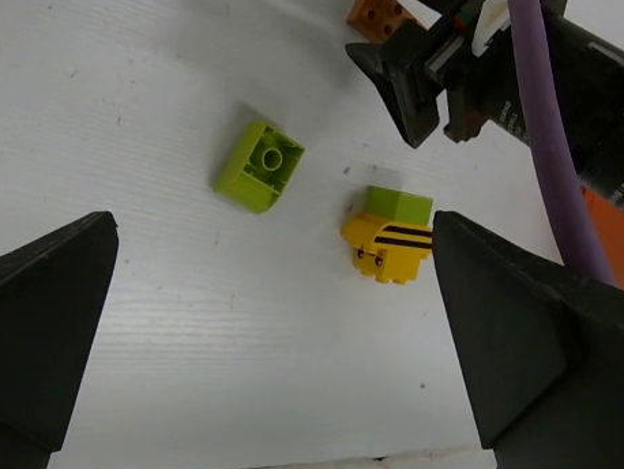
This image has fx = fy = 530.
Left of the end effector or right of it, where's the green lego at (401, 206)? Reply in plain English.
With the gripper as reference, the green lego at (401, 206) sits to the right.
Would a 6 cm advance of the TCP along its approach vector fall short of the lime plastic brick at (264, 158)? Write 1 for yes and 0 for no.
1
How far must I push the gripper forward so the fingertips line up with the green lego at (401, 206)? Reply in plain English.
Along the tool axis, the green lego at (401, 206) sits beyond the tool tip by 11.7 cm.
